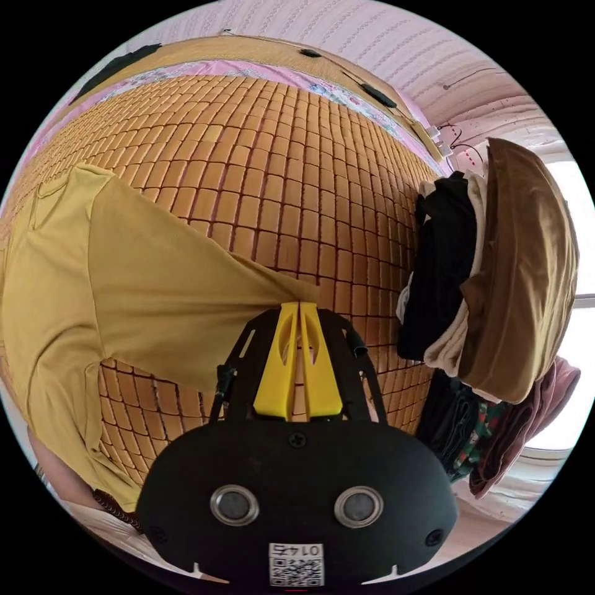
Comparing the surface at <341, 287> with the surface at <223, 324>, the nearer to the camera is the surface at <223, 324>.
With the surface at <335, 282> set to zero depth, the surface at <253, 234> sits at -0.032 m.
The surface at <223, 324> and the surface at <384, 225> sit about 0.260 m from each other.
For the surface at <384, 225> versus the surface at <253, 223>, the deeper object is the surface at <384, 225>.
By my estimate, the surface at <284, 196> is 0.183 m from the camera.
